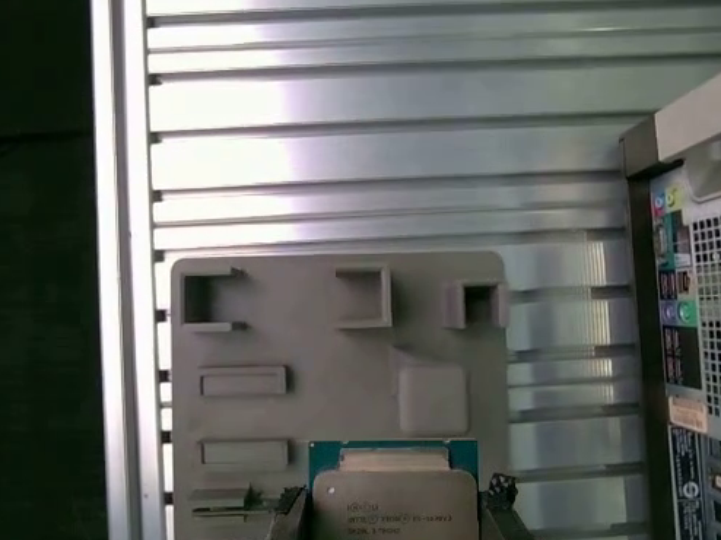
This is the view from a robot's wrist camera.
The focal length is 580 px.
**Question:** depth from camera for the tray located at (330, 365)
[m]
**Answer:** About 0.375 m

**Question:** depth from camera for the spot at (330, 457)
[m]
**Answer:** About 0.154 m

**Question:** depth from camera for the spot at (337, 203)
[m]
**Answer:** About 0.390 m

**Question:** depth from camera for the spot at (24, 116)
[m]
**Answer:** About 1.229 m

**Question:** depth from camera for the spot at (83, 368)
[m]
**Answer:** About 1.195 m

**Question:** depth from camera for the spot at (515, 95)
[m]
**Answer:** About 0.397 m

